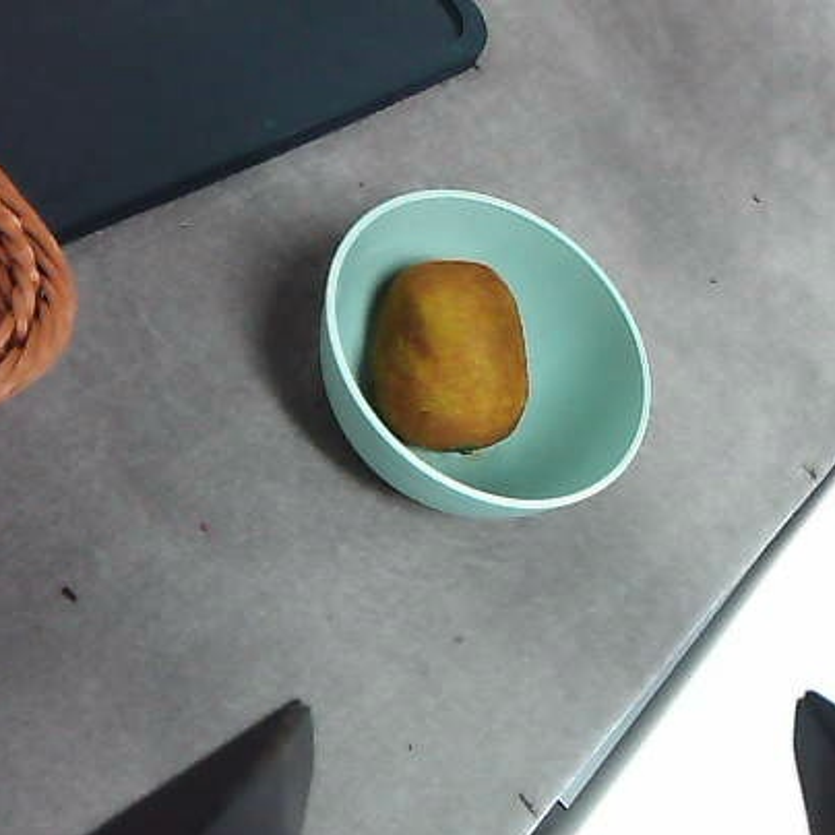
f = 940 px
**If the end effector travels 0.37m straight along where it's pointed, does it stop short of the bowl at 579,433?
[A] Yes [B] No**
B

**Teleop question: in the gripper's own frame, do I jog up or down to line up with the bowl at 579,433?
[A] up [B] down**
B

